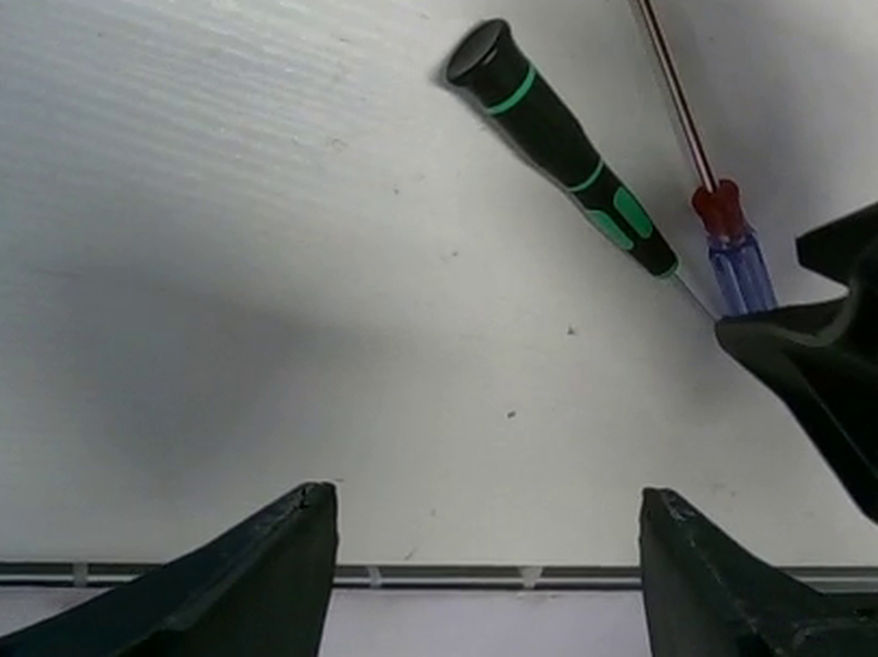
- In this picture, the red-blue screwdriver near (736, 259) is left of the gripper or right?
- Right, that's it.
- From the fingertips, how far forward (along the gripper axis) is the red-blue screwdriver near (736, 259)? I need it in centimeters.
- It's 13.0 centimeters.
- how far ahead along the gripper direction is the stubby green screwdriver near (491, 66)
I need it in centimeters.
- It's 11.3 centimeters.
